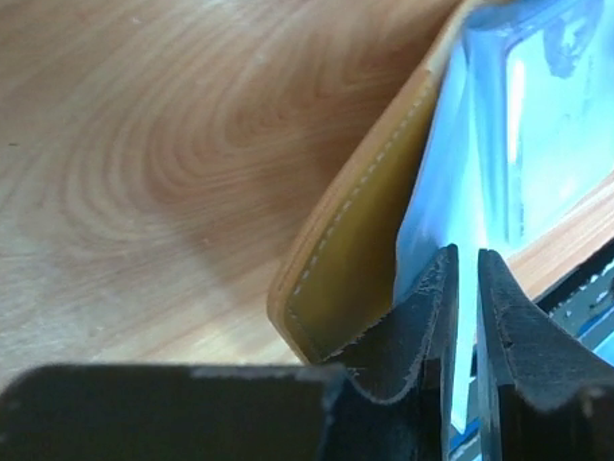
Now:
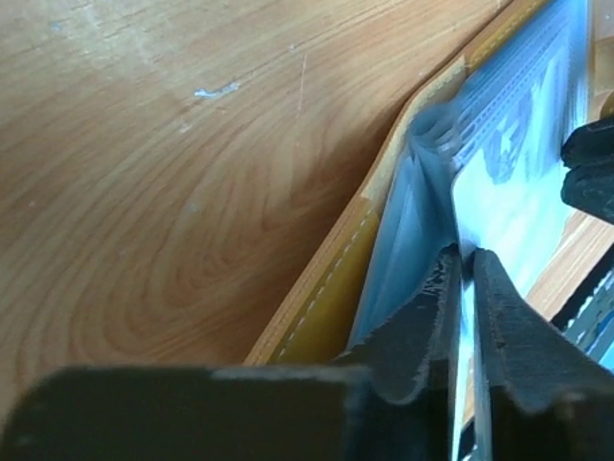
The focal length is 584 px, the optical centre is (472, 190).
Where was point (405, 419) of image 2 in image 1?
on the gripper
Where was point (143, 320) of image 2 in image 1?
[206, 148]
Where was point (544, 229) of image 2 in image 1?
[575, 166]
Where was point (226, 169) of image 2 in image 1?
[292, 31]
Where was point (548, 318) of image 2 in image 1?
[571, 266]
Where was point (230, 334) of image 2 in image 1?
[275, 185]
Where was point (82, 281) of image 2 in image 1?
[163, 99]
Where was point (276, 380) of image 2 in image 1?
on the gripper
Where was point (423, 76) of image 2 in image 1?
out of view
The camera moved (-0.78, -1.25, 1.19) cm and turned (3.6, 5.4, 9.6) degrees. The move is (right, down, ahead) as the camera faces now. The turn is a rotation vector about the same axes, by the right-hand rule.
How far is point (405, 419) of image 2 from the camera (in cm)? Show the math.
In image 1: it moves with the camera, so can't triangulate
Estimated depth ≈ 4.2 cm
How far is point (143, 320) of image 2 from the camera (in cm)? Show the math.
In image 1: (206, 148)
Lens distortion: small
With the camera's turn undone = (206, 148) rotated by (-3.6, -5.4, -9.6) degrees = (136, 235)
Parallax in y = 235 − 320 = -85 px
Pixels from centre = 235 − 190 = 45 px
Depth = (focal length × move down − pixels from centre × move ahead) ÷ parallax = (584 × (-1.25) − 45 × 1.19) ÷ (-85) = (-730 − 53.55) ÷ (-85) = -783.55 ÷ (-85) = 9.2 cm
